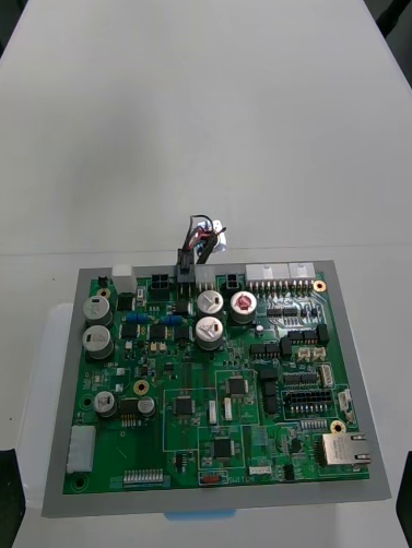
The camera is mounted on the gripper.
what is distance of the point at (271, 516) to the camera
Answer in cm. Tell me briefly.

36.0 cm from the camera.

How far is the point at (407, 51) from where the picture was taken? Answer in cm. Answer in a sentence.

The depth is 213.3 cm.

Is it the point at (159, 24) or the point at (209, 429) that's closer to the camera? Tell me briefly.

The point at (209, 429), by the look of it.

What's the spatial distance between the point at (215, 258) and the point at (271, 516)? Answer in cm. Tell me briefly.

26.6 cm or so.

The point at (257, 408) or the point at (66, 219): which one is farther away from the camera? Answer in a sentence.

That's the point at (66, 219).

